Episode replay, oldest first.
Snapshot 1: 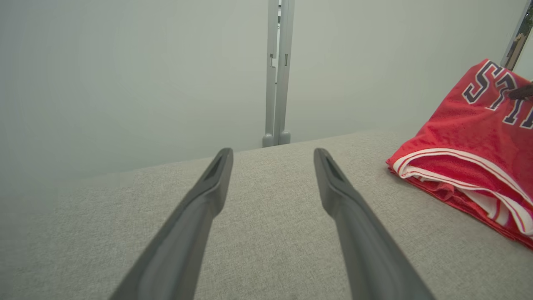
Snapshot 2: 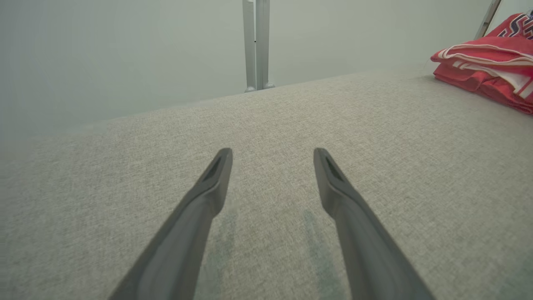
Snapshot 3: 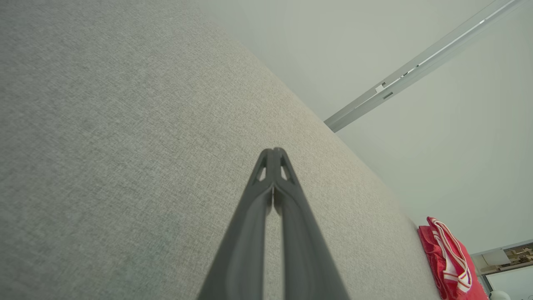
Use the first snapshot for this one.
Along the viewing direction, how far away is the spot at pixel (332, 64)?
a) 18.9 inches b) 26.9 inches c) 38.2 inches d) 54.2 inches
b) 26.9 inches
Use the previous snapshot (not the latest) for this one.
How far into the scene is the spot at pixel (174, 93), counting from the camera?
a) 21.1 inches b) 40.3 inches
a) 21.1 inches
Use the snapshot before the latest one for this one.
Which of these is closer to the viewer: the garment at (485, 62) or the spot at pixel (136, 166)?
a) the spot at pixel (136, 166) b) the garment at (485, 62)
a) the spot at pixel (136, 166)
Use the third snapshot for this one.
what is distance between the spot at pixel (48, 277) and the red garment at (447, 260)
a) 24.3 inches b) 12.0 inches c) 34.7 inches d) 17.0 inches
a) 24.3 inches
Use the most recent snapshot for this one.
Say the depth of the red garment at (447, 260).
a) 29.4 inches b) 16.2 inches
b) 16.2 inches
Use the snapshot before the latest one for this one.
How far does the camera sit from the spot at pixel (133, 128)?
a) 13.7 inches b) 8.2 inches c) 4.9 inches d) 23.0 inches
b) 8.2 inches
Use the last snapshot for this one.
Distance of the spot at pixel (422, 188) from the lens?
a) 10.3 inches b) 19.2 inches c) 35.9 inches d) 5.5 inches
c) 35.9 inches
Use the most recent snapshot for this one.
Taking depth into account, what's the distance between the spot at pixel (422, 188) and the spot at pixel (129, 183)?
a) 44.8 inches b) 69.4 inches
a) 44.8 inches
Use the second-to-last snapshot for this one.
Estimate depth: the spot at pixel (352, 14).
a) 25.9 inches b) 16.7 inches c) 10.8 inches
a) 25.9 inches
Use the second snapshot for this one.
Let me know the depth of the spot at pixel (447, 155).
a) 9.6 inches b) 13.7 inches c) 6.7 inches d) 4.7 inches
c) 6.7 inches
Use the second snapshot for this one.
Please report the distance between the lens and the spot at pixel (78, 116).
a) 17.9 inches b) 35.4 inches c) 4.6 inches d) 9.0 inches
a) 17.9 inches
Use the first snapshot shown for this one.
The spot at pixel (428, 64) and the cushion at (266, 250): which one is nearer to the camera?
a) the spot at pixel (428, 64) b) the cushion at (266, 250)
b) the cushion at (266, 250)
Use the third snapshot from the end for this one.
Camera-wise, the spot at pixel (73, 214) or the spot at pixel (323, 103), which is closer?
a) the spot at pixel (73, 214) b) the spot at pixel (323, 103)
a) the spot at pixel (73, 214)
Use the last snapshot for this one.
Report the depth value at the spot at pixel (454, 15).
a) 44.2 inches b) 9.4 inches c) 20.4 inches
c) 20.4 inches
